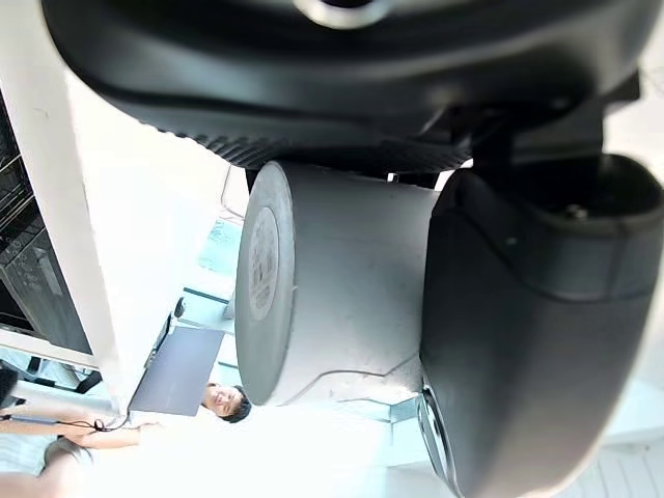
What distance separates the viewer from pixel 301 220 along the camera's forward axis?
64mm

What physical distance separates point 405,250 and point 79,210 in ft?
0.881

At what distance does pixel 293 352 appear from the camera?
6.3 centimetres

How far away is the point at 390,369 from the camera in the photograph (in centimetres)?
6.9

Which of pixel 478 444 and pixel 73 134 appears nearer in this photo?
pixel 478 444

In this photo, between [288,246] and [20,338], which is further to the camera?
[20,338]

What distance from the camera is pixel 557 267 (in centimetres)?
4.1

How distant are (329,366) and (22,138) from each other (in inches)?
9.43

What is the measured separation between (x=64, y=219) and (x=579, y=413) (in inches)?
12.64

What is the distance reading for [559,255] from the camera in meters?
0.041

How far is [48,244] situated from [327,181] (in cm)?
41.7

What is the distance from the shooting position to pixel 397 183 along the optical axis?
0.083m

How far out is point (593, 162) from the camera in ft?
0.148

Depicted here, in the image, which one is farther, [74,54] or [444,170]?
[444,170]

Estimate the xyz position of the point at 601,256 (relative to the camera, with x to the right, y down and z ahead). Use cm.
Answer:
(3.3, -0.2, 4.0)

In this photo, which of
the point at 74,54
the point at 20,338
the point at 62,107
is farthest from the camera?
the point at 20,338

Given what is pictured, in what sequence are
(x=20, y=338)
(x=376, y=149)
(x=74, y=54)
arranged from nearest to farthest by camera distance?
(x=74, y=54) < (x=376, y=149) < (x=20, y=338)

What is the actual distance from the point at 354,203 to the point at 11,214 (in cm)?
42.9

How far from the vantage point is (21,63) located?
14.2 centimetres

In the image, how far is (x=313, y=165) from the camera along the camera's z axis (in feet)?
0.245

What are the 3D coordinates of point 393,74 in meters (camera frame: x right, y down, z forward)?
(0.006, -0.026, 0.041)

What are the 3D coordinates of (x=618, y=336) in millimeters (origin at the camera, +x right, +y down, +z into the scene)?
(39, 10, 44)

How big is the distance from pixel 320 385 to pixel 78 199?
25.4cm
